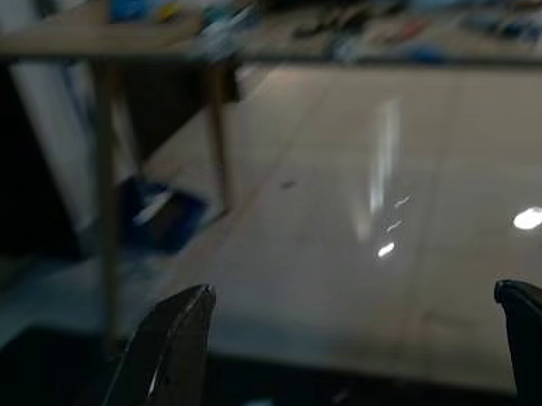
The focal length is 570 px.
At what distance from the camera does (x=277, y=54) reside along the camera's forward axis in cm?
69.8

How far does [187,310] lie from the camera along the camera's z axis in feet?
0.31

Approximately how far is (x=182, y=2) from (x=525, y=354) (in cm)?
88.7

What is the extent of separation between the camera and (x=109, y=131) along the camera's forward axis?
98.8 cm

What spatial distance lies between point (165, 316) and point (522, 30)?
62.9cm

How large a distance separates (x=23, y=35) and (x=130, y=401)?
992 millimetres

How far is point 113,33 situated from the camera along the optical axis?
34.26 inches

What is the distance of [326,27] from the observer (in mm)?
743

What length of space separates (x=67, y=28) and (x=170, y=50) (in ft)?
0.87

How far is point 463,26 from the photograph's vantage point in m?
0.67

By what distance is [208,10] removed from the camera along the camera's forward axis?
2.816ft

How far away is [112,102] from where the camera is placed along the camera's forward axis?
0.97m

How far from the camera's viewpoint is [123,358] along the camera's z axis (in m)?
0.08

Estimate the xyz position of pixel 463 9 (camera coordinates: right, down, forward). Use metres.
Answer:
(0.246, -0.247, 0.715)

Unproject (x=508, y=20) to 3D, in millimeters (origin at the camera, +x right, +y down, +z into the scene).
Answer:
(273, -210, 640)

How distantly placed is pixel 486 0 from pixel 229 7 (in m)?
0.36

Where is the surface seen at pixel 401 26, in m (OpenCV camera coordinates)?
(0.162, -0.219, 0.702)
